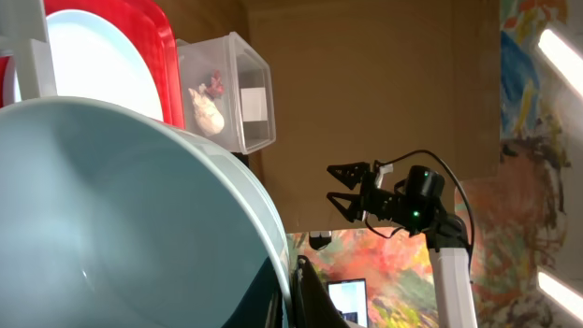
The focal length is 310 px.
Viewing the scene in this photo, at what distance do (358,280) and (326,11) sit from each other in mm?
2222

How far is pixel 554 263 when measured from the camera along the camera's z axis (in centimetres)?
232.2

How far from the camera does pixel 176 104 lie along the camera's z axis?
17.31 inches

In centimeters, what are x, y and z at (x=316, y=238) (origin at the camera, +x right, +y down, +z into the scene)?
(13.4, 39.6, 160.7)

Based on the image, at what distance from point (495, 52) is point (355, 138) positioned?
0.50 meters

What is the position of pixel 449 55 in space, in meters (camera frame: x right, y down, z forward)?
(0.497, -0.341, 0.949)

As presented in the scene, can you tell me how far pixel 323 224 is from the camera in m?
1.07

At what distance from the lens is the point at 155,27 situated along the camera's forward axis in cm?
40.8

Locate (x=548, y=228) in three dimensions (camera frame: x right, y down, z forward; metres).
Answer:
(1.963, 0.492, 2.300)

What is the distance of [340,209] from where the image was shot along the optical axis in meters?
0.71

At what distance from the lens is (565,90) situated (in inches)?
86.17

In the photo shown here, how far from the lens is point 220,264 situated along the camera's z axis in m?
0.14

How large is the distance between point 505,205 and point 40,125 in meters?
2.84

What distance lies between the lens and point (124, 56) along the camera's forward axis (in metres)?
0.33

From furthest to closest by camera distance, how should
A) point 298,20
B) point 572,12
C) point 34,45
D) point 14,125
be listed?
point 572,12 → point 298,20 → point 34,45 → point 14,125

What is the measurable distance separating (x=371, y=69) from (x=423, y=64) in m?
0.16

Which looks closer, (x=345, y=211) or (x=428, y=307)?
(x=345, y=211)

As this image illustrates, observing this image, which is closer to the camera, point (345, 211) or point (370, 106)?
point (345, 211)

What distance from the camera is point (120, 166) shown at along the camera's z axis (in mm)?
130

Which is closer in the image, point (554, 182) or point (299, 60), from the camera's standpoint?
point (299, 60)

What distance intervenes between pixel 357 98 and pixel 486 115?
0.41 m

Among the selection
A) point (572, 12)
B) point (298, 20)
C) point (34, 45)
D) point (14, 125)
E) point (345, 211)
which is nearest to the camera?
point (14, 125)

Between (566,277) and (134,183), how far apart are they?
3.21m
